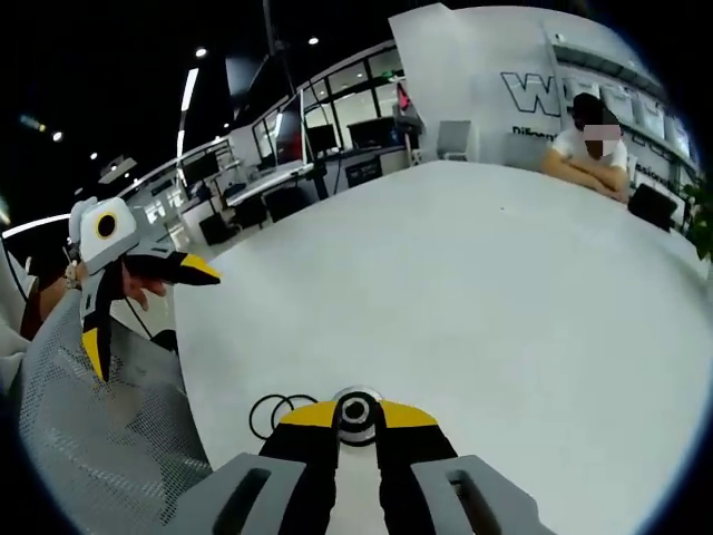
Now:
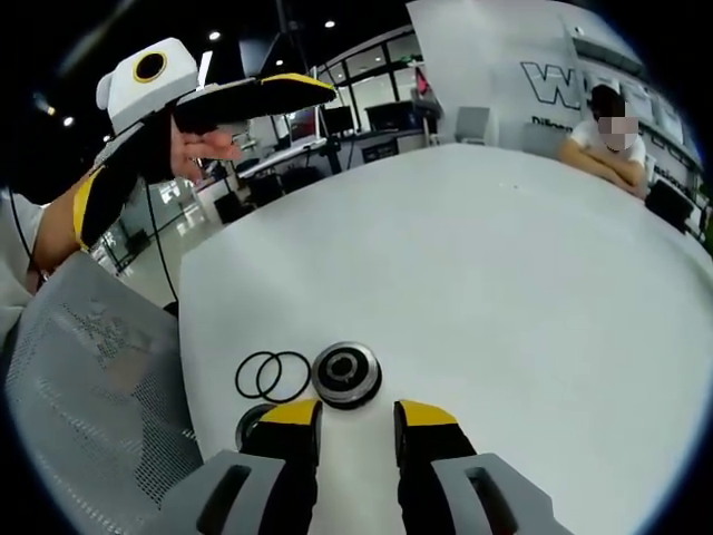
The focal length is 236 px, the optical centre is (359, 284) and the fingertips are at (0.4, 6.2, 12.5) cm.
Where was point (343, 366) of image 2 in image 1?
[356, 409]
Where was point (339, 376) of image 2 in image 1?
[353, 418]
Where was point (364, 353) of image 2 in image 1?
[373, 396]
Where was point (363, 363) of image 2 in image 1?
[373, 406]
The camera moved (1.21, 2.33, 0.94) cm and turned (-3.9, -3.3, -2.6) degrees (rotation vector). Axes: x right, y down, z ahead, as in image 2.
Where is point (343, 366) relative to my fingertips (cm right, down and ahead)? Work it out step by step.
Match in image 1: (356, 409)
Lens distortion: too large to triangulate
Depth ≈ 13.7 cm
Right of the camera = (x - centre x) × depth / focal length = (343 - 359) × 13.7 / 236 = -0.9 cm
Down from the camera = (y - centre y) × depth / focal length = (366 - 284) × 13.7 / 236 = 4.8 cm
From the fingertips = (right, down, depth) - fingertips = (-0.9, 4.8, 13.7) - (0.4, 6.2, 12.5) = (-1.3, -1.4, 1.2) cm
Between the fingers? maybe
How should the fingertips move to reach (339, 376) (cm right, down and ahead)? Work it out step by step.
Match in image 1: (353, 418)
Lens distortion: large, but it mostly cancels out here
With the camera's turn undone = (353, 418) rotated by (3.9, 3.3, 2.6) degrees = (361, 397)
Parallax in x = 361 - 339 = 22 px
Pixels from centre = 361 - 359 = 2 px
Depth = (focal length × move right - pixels from centre × move ahead) / parallax = (236 × 1.21 - 2 × 0.94) / 22 = (285.56 - 1.88) / 22 = 283.68 / 22 = 12.9 cm
Right of the camera ≈ -1.2 cm
Down from the camera ≈ 5.3 cm
From the fingertips = (right, down, depth) - fingertips = (-1.2, 5.3, 12.9) - (0.4, 6.2, 12.5) = (-1.6, -0.9, 0.4) cm
Between the fingers? yes
